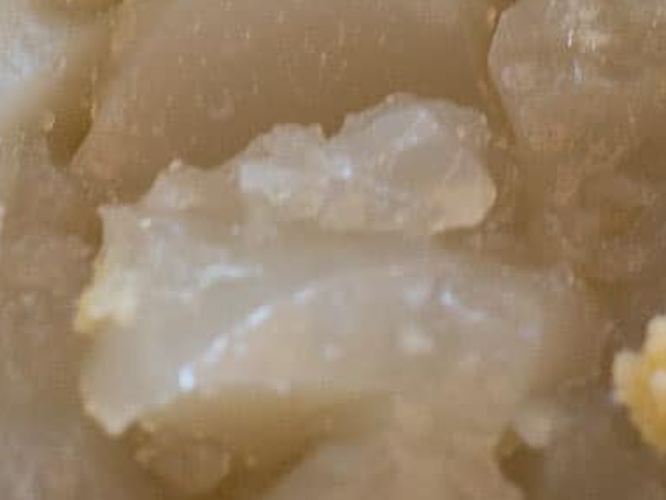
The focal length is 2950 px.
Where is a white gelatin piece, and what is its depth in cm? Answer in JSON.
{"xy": [321, 288], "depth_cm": 30.3}
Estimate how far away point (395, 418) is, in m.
0.298
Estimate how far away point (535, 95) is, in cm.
32.9
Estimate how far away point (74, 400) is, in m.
0.308
